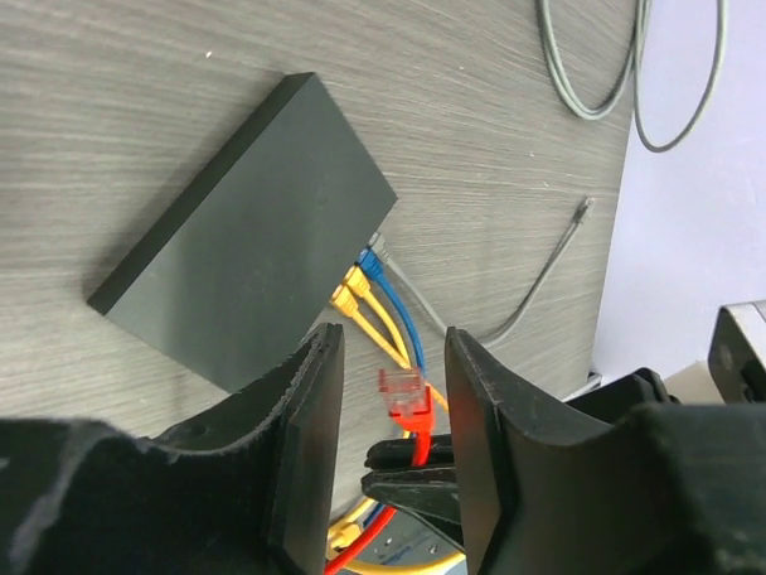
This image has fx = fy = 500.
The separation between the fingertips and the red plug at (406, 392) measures 0.7 in.
